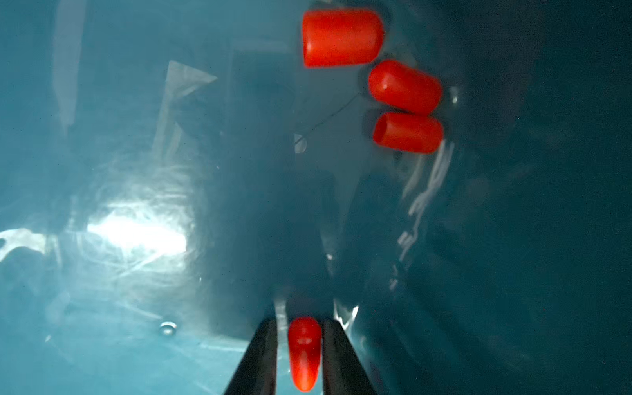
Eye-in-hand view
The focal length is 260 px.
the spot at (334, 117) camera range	7.4 centimeters
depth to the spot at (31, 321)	7.7 centimeters
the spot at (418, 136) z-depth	7.5 centimeters
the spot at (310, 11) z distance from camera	6.3 centimeters
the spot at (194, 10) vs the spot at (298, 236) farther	The spot at (298, 236)
